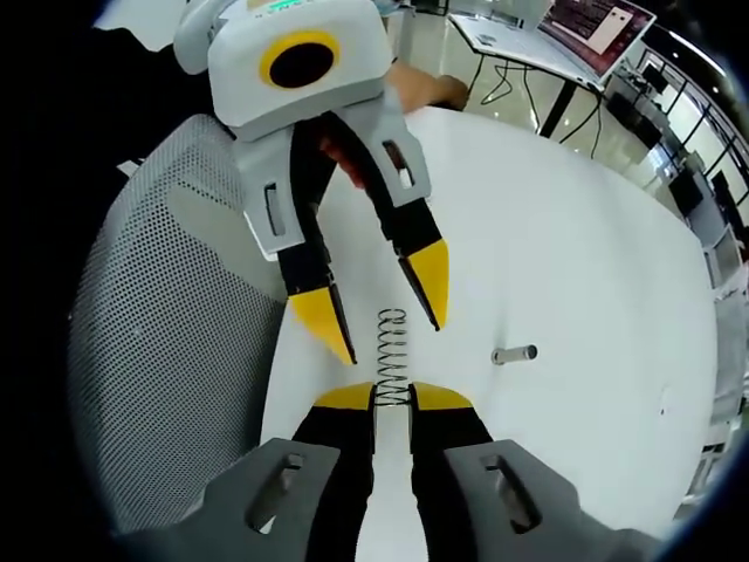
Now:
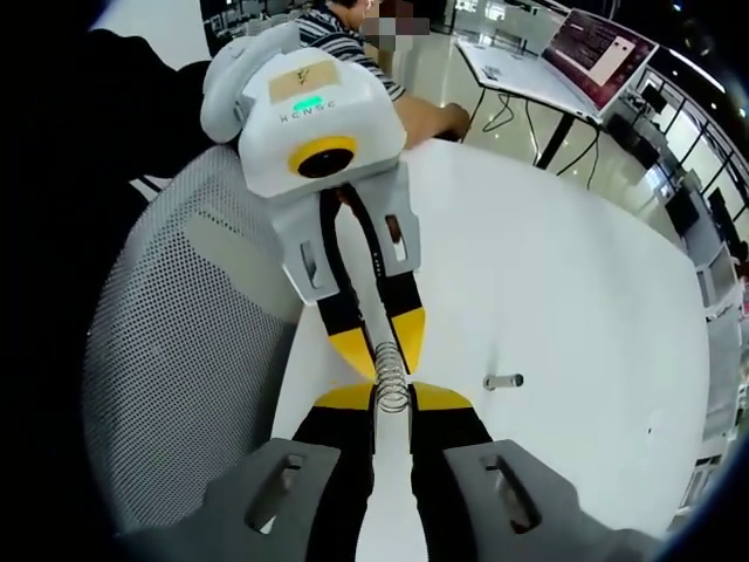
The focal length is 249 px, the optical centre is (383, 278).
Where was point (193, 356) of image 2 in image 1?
[180, 341]
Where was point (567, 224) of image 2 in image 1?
[572, 192]
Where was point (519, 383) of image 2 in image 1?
[532, 355]
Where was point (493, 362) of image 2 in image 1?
[501, 335]
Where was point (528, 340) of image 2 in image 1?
[537, 312]
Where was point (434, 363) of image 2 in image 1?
[437, 338]
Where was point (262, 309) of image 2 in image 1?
[254, 289]
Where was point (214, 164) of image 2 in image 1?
[194, 132]
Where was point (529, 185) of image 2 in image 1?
[531, 153]
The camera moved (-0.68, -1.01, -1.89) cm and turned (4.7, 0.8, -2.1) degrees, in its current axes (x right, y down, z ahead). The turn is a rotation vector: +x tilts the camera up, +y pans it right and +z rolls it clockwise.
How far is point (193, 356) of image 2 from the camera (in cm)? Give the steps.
Same point in image 1: (180, 341)
Lens distortion: too large to triangulate
Estimated depth ≈ 15.9 cm
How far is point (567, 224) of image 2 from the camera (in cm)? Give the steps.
Same point in image 1: (572, 192)
Lens distortion: too large to triangulate
Estimated depth ≈ 33.0 cm
